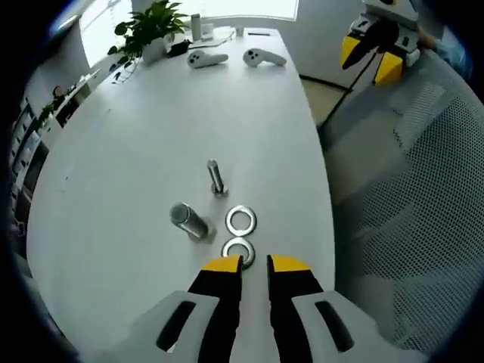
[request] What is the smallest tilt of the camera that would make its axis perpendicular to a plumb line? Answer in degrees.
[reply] 61
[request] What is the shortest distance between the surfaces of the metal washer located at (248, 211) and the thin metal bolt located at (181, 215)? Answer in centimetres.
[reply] 2.0
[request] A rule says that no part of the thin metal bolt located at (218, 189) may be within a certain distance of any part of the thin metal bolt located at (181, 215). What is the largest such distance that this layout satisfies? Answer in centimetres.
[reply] 3.9
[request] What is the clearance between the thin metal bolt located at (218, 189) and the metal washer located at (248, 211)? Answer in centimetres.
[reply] 2.0
